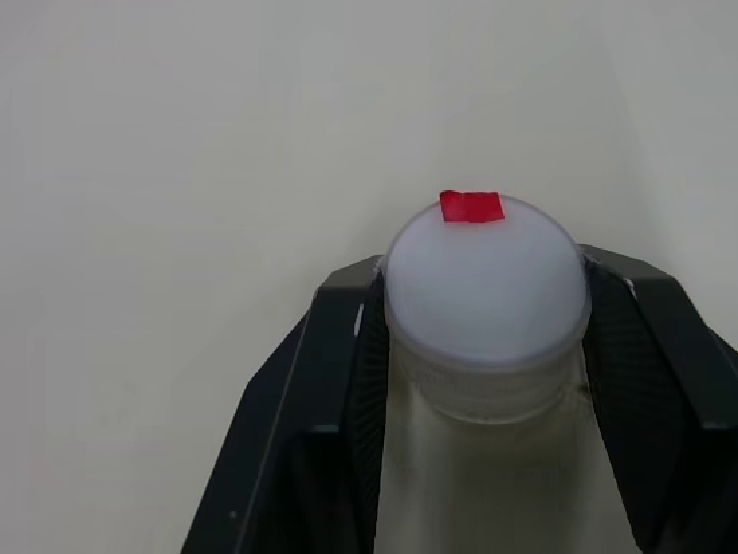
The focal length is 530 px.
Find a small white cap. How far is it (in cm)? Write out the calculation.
Location: (487, 299)
Opposite edges: (388, 320), (589, 300)
Apparent span = sqrt((589 - 388)^2 + (320 - 300)^2) = 202 px
Actual span ≈ 3.1 cm
Distance from the camera = focal length * actual span / apparent span = 530 * 3.1 / 202 = 8.1 cm
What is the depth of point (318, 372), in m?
0.06
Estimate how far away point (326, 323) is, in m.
0.07
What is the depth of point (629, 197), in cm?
11.9
